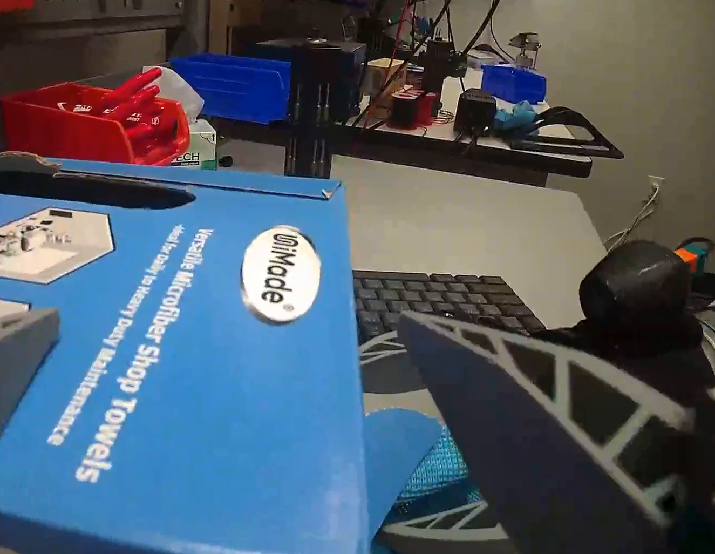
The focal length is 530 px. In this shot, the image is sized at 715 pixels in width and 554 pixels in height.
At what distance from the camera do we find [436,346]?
10.8cm

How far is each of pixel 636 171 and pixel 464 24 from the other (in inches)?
39.99

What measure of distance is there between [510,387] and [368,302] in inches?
14.44

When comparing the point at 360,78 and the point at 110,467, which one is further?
the point at 360,78

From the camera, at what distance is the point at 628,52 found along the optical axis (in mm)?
2223

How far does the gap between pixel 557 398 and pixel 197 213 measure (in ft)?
0.43

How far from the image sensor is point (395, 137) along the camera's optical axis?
1.03 meters

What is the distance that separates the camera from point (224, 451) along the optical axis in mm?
91

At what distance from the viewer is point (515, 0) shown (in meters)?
2.17

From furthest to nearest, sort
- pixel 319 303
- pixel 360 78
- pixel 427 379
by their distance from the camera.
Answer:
pixel 360 78 > pixel 319 303 > pixel 427 379

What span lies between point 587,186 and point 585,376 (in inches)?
105.61

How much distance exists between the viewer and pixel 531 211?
29.80 inches

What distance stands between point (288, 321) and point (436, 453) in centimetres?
11.8

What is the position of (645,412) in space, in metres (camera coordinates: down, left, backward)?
(0.018, -0.039, -0.076)

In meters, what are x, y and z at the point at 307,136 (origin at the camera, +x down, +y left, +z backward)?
(-0.180, 0.056, -0.678)

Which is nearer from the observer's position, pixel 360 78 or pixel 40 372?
pixel 40 372

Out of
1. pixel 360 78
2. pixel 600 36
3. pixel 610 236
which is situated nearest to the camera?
pixel 360 78

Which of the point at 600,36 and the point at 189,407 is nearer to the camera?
the point at 189,407

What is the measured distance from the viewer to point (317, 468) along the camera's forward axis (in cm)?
9.5

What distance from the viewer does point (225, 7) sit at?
102.4 centimetres

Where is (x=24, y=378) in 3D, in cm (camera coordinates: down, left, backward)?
(2.1, 6.1, -9.0)

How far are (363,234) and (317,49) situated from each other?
0.24 meters

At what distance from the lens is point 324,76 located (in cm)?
64.3
